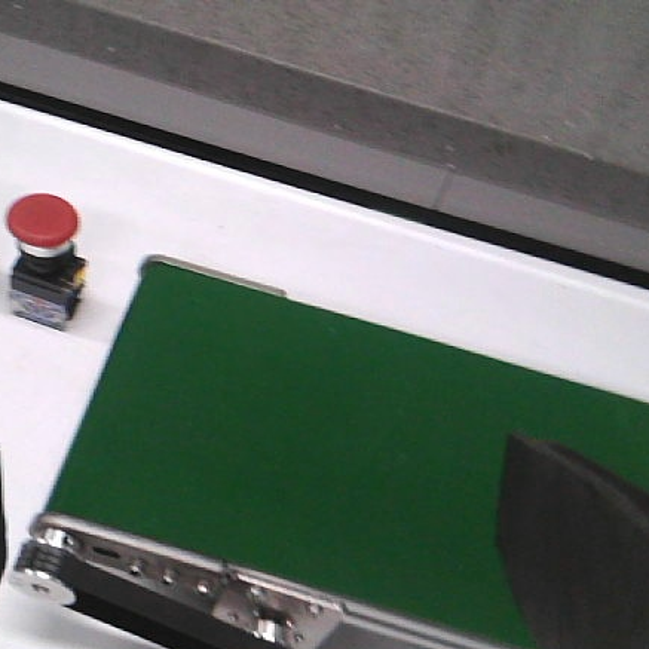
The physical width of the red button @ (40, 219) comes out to 3.6 centimetres.
